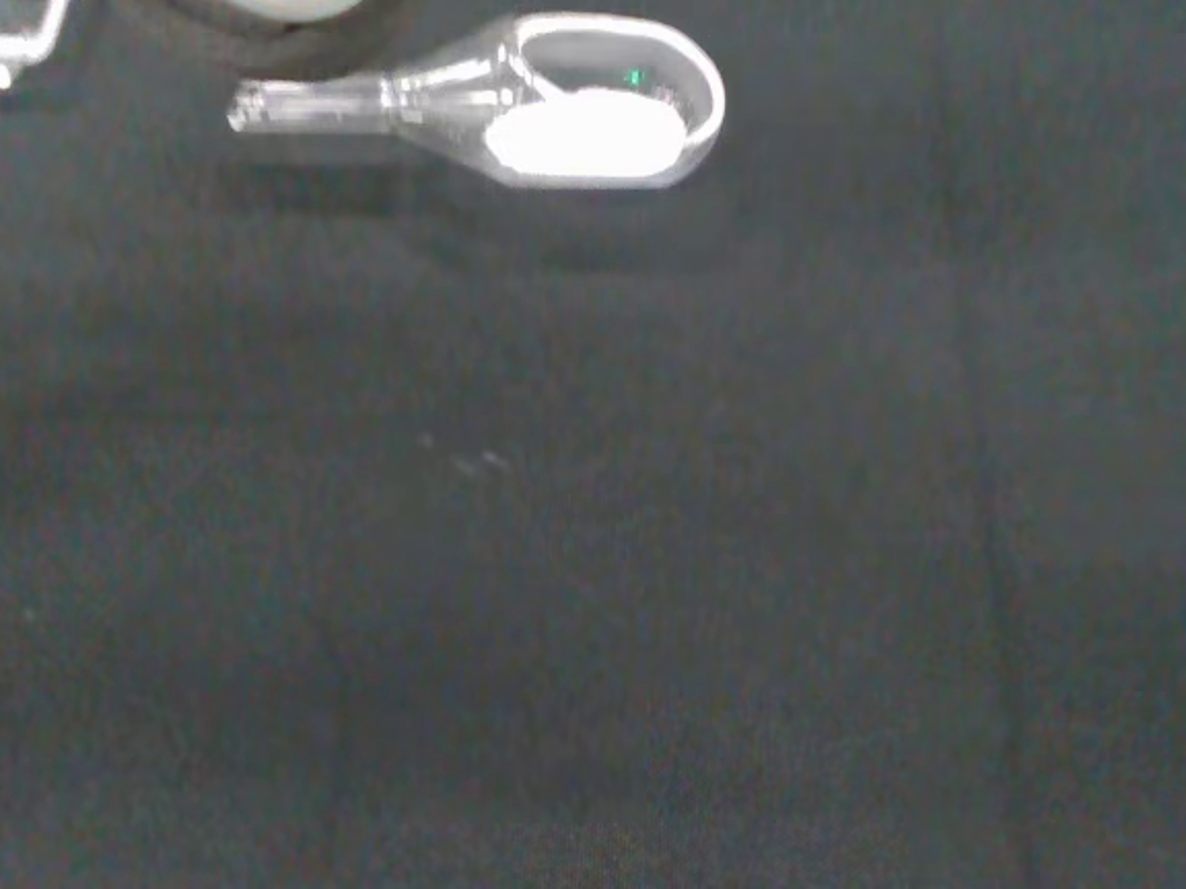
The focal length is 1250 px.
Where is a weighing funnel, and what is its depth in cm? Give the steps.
Position in the image: (544, 108)
Edge pixels: (231, 100), (723, 100)
Apparent size = 723 - 231 = 492 px
True size: about 11.4 cm
Depth = focal length * true size / apparent size = 1250 * 11.4 / 492 = 29.0 cm
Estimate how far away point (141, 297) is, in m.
0.268
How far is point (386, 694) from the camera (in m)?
0.229
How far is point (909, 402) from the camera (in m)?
0.259
